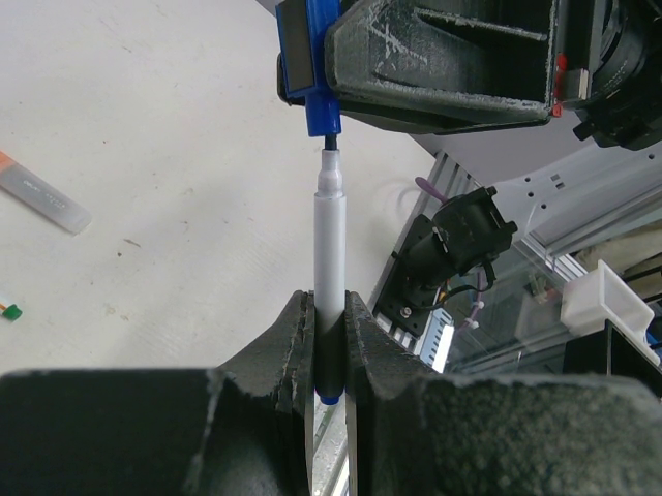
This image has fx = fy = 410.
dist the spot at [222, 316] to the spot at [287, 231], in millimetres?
133 millimetres
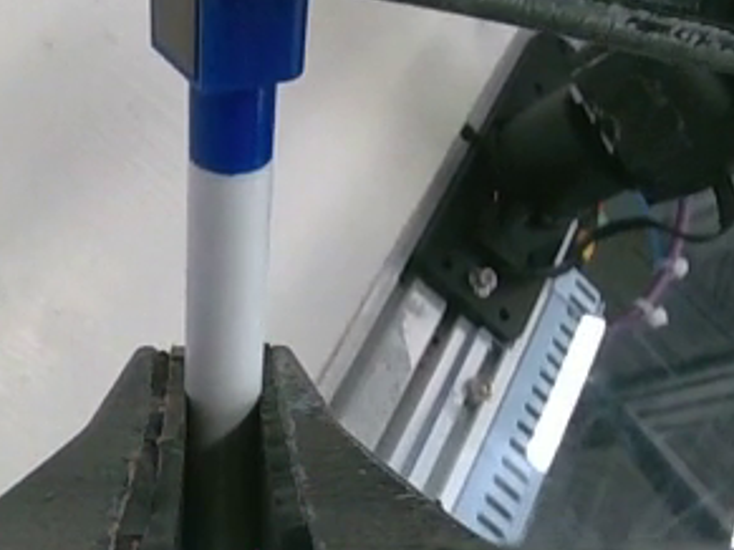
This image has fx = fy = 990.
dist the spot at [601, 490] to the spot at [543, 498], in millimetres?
42 millimetres
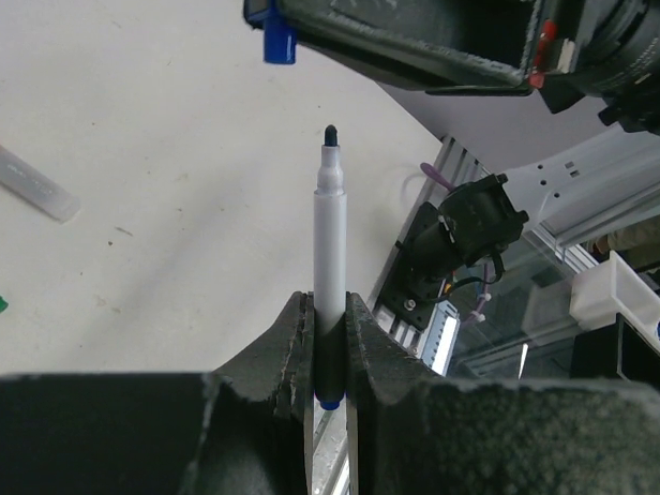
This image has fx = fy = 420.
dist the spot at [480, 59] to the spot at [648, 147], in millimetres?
383 millimetres
